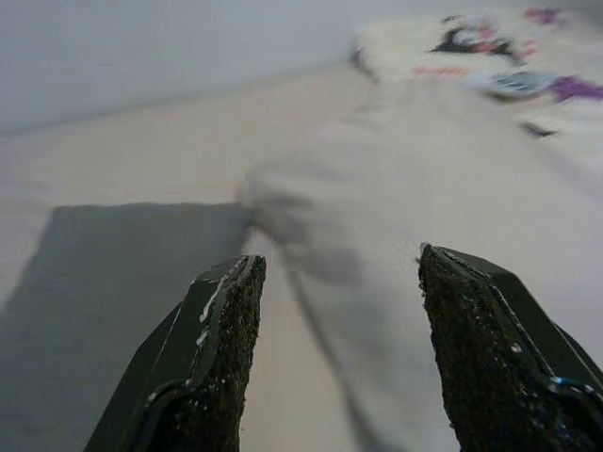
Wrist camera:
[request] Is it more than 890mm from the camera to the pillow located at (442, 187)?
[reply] no
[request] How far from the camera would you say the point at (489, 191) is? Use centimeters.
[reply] Somewhere near 36.4cm.
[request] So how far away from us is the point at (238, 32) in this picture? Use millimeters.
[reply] I'd estimate 875mm.
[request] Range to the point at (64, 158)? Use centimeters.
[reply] Around 79.2cm.
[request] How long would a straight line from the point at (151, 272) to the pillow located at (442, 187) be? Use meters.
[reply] Somewhere around 0.297m.
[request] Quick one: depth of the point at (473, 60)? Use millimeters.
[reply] It's roughly 866mm from the lens.
